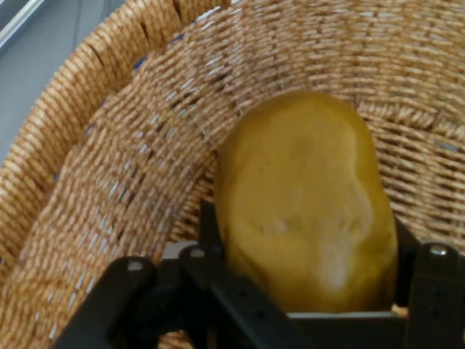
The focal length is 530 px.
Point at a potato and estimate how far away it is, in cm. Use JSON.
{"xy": [306, 222], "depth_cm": 14.0}
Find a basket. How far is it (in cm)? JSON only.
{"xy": [358, 15], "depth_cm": 22.2}
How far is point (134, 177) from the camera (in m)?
0.22
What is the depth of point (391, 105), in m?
0.23
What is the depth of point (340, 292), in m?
0.13
